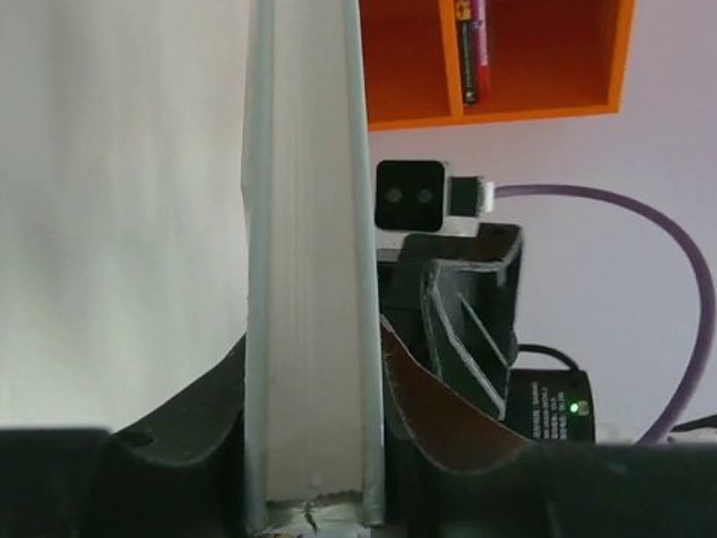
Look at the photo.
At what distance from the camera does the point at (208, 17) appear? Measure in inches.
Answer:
approx. 18.6 in
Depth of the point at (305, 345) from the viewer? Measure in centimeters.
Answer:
approx. 8.1 cm
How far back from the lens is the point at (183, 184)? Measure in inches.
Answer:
approx. 17.1 in
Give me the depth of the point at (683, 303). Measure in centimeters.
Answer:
approx. 80.3 cm
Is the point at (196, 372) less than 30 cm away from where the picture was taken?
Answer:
no
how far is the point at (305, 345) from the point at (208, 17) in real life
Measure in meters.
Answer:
approx. 0.464 m
